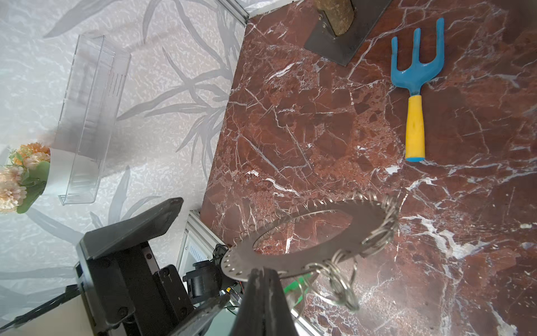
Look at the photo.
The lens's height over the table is 40.7 centimetres.
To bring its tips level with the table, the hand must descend 32.9 centimetres.
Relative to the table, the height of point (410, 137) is 2.1 centimetres.
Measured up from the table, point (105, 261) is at 36.5 centimetres.
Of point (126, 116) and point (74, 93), point (74, 93) is higher.
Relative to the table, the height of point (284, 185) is 0.0 centimetres.
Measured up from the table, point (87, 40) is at 37.6 centimetres.
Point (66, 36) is 41.0 centimetres above the table.
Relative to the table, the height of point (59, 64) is 41.2 centimetres.
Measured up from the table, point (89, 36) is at 37.3 centimetres.
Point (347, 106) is 0.0 centimetres above the table.
